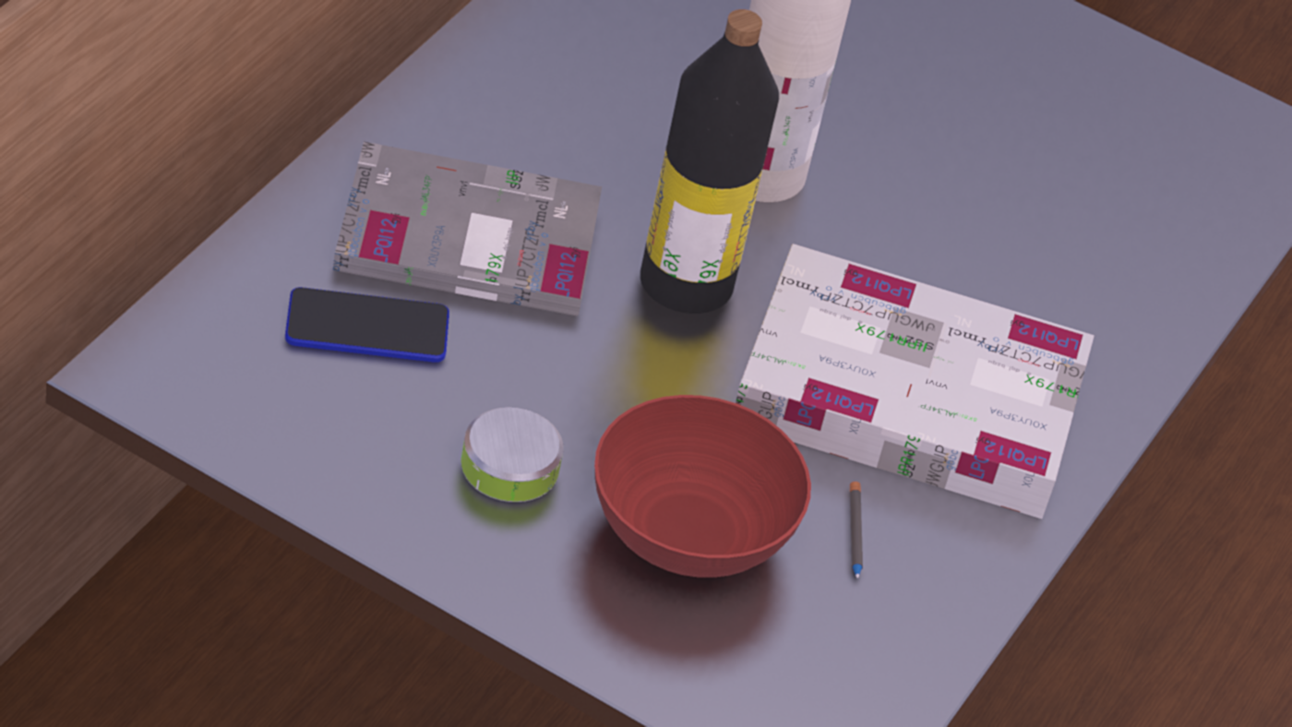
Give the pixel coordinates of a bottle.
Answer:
(711,172)

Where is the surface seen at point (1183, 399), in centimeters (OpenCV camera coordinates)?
(49.4, 3.3, 312.8)

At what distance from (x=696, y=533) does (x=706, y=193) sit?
0.307 meters

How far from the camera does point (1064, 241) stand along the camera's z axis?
3.237m

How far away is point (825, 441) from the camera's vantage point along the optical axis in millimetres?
2986

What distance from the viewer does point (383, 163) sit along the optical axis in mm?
3138

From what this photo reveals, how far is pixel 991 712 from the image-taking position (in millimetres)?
3643

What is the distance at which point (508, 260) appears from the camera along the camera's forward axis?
3074 mm

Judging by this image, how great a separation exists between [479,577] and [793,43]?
59.0cm

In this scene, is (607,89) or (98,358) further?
(607,89)

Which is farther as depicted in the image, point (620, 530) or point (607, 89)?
point (607, 89)

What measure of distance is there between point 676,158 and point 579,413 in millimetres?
240

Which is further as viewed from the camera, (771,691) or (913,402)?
(913,402)

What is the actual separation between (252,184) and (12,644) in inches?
20.91

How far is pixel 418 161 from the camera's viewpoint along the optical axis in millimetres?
3147

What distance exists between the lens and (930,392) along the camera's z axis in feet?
9.825

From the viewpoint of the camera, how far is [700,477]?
2.938 meters

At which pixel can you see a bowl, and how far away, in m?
(700, 484), 2.936 m

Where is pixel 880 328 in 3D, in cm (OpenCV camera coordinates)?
(21.0, -3.1, 304.1)
